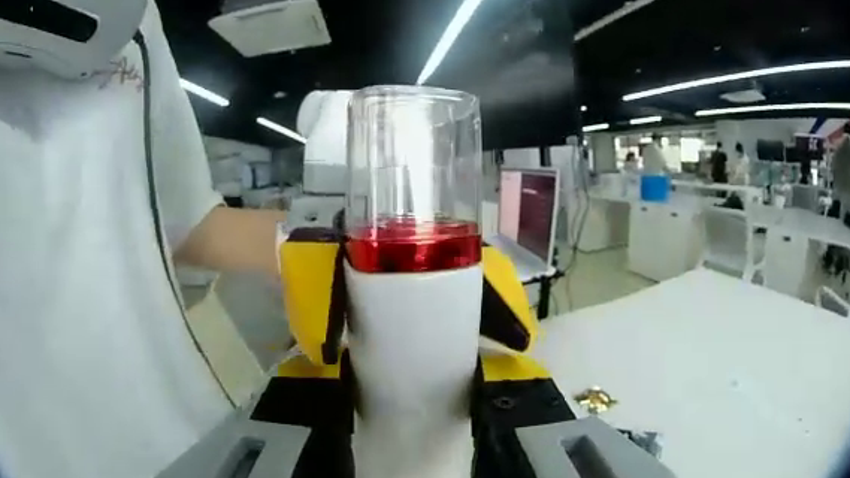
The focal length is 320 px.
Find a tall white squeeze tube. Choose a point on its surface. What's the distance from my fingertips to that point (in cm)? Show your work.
Where the fingertips would meet: at (442, 340), depth ≈ 12.8 cm
Tall white squeeze tube: at (413, 208), depth ≈ 7.6 cm
Ahead = object depth − fingertip depth = 7.6 − 12.8 = -5.2 cm
Right of the fingertips ≈ -1.2 cm
Down from the fingertips ≈ -5.6 cm
Distance = √(ahead² + right² + down²) = √((-5.2)² + (-1.2)² + (-5.6)²) = 7.7 cm
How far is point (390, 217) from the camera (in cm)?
7.6
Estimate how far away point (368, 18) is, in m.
2.699
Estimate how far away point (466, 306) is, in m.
0.081
